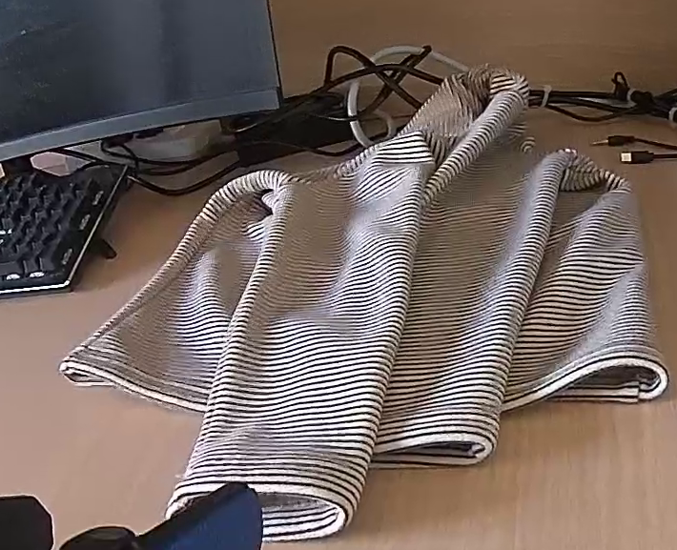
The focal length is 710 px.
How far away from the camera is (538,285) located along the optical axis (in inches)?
14.39

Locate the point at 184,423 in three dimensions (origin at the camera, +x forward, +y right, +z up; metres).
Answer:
(0.354, -0.081, -0.074)

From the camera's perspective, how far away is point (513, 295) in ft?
1.144

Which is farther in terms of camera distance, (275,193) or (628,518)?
(275,193)

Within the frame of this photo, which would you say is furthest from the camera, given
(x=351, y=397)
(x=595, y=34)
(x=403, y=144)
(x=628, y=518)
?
(x=595, y=34)

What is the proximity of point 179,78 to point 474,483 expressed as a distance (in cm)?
37.5

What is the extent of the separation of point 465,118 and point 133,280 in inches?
10.84

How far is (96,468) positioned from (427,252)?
0.720 feet

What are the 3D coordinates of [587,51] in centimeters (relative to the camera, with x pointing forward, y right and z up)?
(59.3, 21.7, 20.6)

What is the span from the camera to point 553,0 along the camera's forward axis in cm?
58.1

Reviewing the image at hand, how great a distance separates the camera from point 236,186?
1.695 ft

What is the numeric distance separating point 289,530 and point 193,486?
0.043 m

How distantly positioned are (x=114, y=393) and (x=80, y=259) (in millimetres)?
181

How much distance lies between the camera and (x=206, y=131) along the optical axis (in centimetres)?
71.3

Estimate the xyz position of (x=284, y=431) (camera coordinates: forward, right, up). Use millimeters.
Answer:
(302, -24, -67)

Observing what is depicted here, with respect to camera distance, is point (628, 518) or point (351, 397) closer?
point (628, 518)

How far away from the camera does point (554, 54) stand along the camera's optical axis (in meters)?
0.604

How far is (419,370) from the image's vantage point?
326 mm

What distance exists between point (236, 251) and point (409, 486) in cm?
25.4

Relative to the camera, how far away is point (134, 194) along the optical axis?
26.68 inches

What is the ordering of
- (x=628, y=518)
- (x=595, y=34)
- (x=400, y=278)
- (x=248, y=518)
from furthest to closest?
(x=595, y=34)
(x=400, y=278)
(x=628, y=518)
(x=248, y=518)

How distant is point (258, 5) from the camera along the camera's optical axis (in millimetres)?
468

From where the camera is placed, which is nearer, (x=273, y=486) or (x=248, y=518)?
(x=248, y=518)
